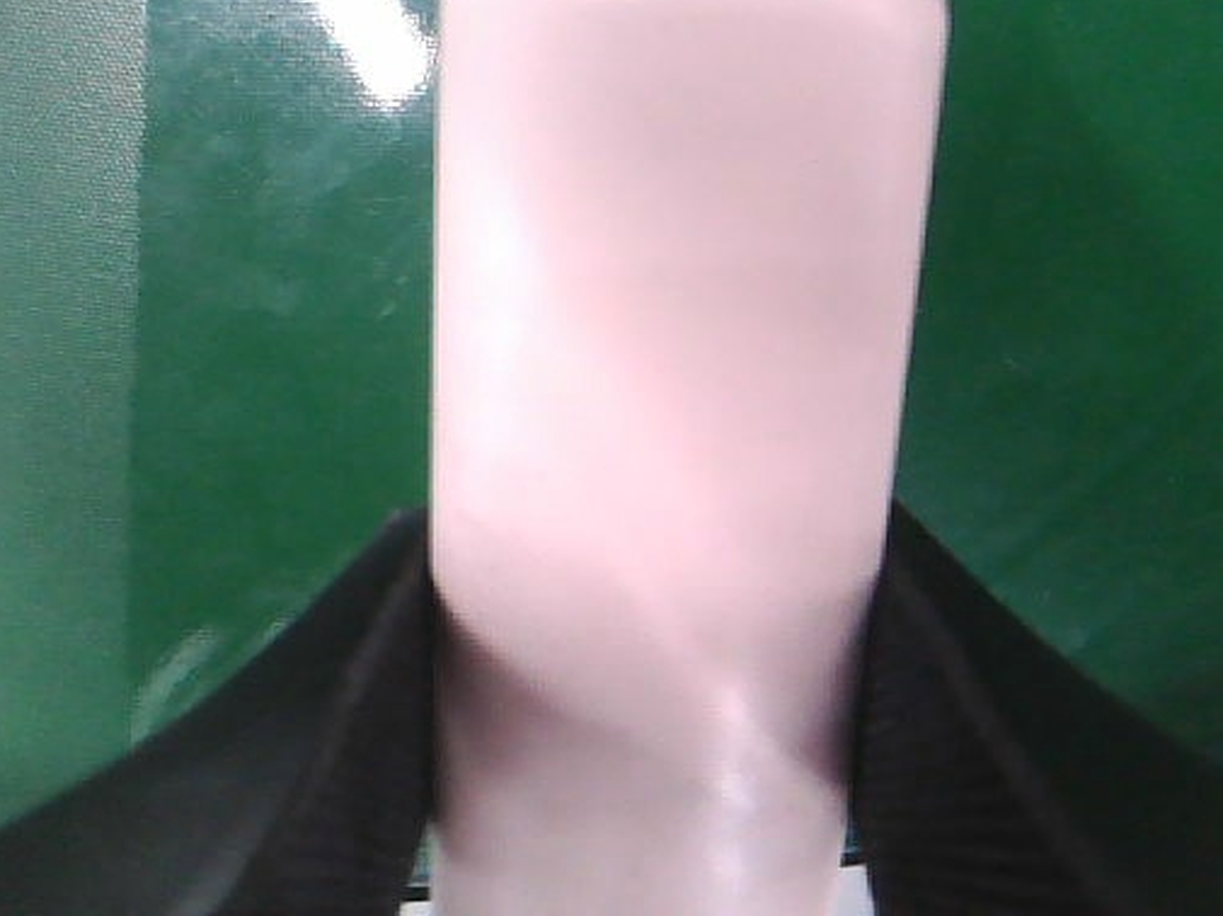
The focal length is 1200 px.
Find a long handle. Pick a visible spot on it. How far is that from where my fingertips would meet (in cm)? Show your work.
Where the fingertips would meet: at (640, 592), depth ≈ 12.0 cm
Long handle: at (688, 61), depth ≈ 9.0 cm
Ahead = object depth - fingertip depth = 9.0 - 12.0 = -3.0 cm
Right of the fingertips ≈ 0.4 cm
Down from the fingertips ≈ -4.7 cm
Distance = √(ahead² + right² + down²) = √((-3.0)² + 0.4² + (-4.7)²) = 5.6 cm
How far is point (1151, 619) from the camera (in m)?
0.26
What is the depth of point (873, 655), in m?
0.11
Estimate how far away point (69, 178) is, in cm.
24.9
